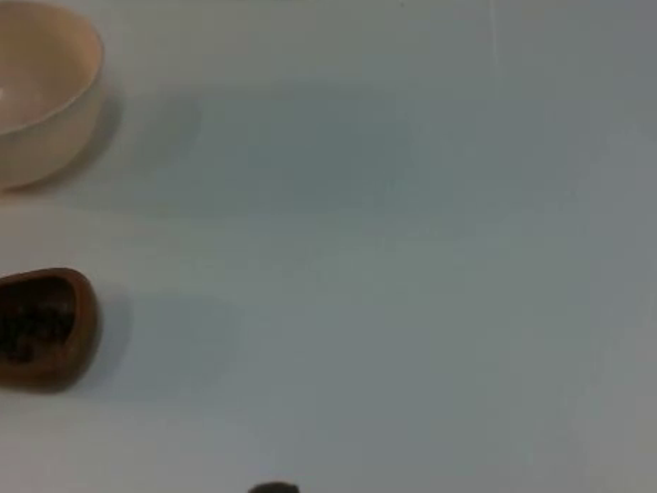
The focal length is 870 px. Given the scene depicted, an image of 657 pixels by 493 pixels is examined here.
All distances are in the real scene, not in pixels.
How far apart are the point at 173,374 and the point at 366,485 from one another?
0.123m

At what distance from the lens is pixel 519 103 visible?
2.045 ft

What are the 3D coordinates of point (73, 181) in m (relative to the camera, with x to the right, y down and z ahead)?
(-0.166, -0.042, 0.576)

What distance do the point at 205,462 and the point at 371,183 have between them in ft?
0.737

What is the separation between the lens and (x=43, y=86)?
0.614 metres

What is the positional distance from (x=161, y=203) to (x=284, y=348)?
0.144 meters

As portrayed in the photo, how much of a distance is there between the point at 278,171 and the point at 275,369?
0.534 ft

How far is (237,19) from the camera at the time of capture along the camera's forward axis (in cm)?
70.7

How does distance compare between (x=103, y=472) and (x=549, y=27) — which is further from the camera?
(x=549, y=27)

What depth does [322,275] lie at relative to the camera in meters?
0.513

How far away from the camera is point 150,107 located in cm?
63.0

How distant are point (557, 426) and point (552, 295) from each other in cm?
9.0

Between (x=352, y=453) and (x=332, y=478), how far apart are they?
0.017 meters

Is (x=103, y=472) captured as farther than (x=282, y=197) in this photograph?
No

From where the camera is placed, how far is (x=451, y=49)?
2.206 feet

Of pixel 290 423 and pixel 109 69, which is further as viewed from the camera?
pixel 109 69

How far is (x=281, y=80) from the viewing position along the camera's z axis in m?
0.650

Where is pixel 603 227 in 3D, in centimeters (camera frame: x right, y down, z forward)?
(16.9, -1.2, 53.6)

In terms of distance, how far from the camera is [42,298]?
1.587 feet

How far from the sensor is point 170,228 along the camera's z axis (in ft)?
1.784

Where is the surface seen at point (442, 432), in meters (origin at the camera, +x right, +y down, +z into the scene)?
(0.058, 0.095, 0.436)
